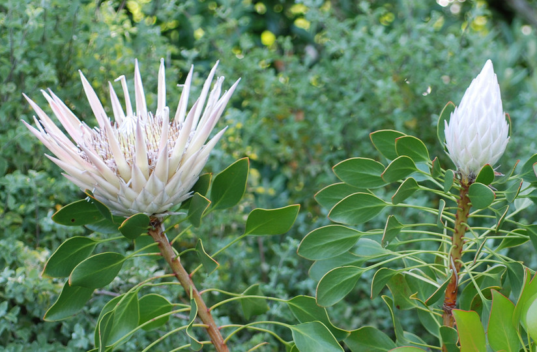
what depth is the leaf with reddish edge at column 360, row 173 at
Give it in m.
Answer:
~0.729 m
At what distance from the camera does the protea stem at column 456, row 251 appear? Give it in m.
Answer:
~0.726 m
What distance is the small yellow-green leaf at column 328, row 242 from the camera at? Give it in m.
Answer:
~0.732 m
